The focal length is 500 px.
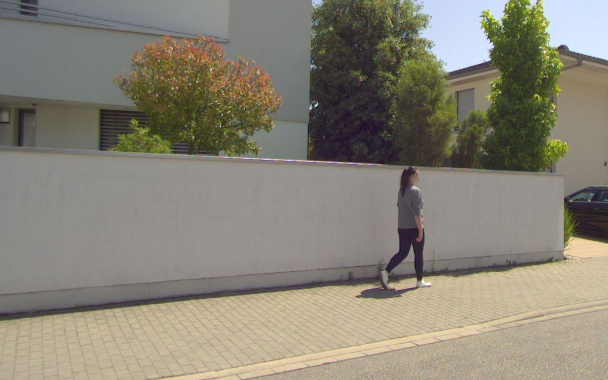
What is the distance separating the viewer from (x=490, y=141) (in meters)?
10.2

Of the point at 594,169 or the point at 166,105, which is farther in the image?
the point at 594,169

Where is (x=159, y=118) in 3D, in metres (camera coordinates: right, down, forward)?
(-2.23, -1.07, 8.02)

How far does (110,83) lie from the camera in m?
10.2

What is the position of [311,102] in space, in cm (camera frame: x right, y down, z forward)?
(23, -229, 1371)

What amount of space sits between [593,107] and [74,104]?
1951 cm

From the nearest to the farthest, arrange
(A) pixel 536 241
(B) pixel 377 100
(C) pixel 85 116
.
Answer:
(A) pixel 536 241 < (C) pixel 85 116 < (B) pixel 377 100

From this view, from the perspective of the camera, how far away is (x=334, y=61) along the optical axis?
41.6ft

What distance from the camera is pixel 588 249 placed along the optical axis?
11.3 meters

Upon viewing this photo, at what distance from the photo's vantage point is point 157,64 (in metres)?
7.90

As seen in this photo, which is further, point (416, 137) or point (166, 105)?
point (416, 137)

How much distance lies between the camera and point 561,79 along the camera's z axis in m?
19.2

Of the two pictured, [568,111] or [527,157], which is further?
[568,111]

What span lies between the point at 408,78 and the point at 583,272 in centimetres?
447

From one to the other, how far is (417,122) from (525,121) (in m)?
2.88

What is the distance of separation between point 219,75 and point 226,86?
0.86m

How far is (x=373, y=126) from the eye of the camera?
490 inches

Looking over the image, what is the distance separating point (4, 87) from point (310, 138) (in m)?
6.72

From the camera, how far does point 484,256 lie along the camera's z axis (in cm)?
925

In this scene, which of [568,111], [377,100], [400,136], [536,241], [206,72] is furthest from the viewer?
[568,111]

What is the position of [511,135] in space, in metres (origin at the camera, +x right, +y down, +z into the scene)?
(4.29, -1.09, 10.05)

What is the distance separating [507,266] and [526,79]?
3.88 m

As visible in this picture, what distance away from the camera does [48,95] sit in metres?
9.74
